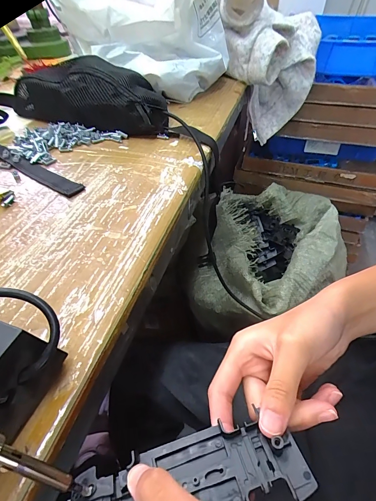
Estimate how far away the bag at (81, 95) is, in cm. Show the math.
Edge pixels: (17, 79), (167, 105)
Physical span: about 26.5 cm
Span in pixels = sqrt((167 - 17)^2 + (105 - 79)^2) = 152 px
Focal length: about 290 px
Distance from the camera = focal length * physical span / span in pixels = 290 * 26.5 / 152 = 50.6 cm
